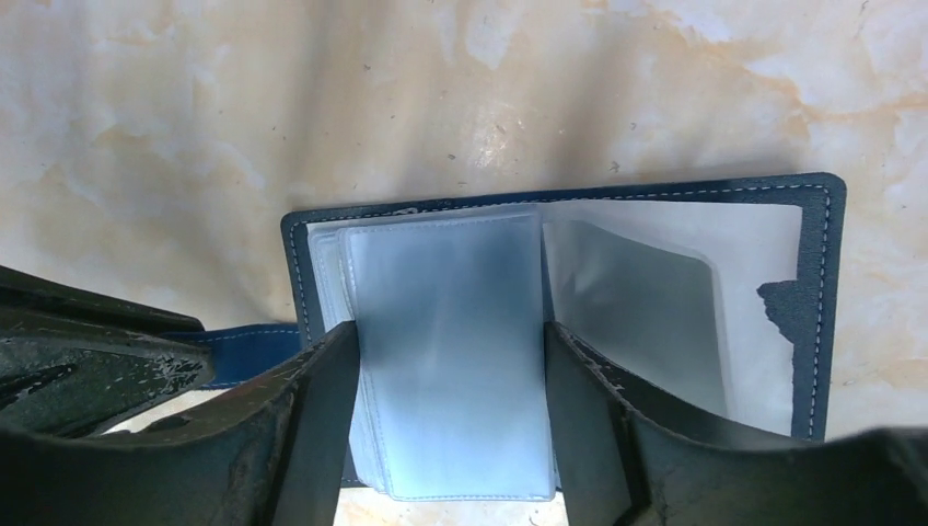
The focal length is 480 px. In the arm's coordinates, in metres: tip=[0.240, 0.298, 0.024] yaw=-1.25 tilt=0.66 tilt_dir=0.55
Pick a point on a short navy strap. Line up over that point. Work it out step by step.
Short navy strap: at (253, 347)
Spot straight below the gripper: (451, 331)
Offset right in the image ≈ -0.069 m
Offset up in the image ≈ -0.010 m
Image right, in the arm's axes = (cos(yaw), sin(yaw)) = (cos(-1.25), sin(-1.25)) = (0.315, -0.949)
Image up, in the arm's axes = (-sin(yaw), cos(yaw)) = (0.949, 0.315)
Move = offset right × image right + offset up × image up = -0.069 × (0.315, -0.949) + (-0.010) × (0.949, 0.315) = (-0.031, 0.062) m
Goal = tip + move = (0.240, 0.298) + (-0.031, 0.062) = (0.209, 0.360) m
Length of the move = √((-0.031)² + 0.062²) = 0.069 m
Lined up before the move (within 0.02 m)? 0.069 ≥ 0.02, so no
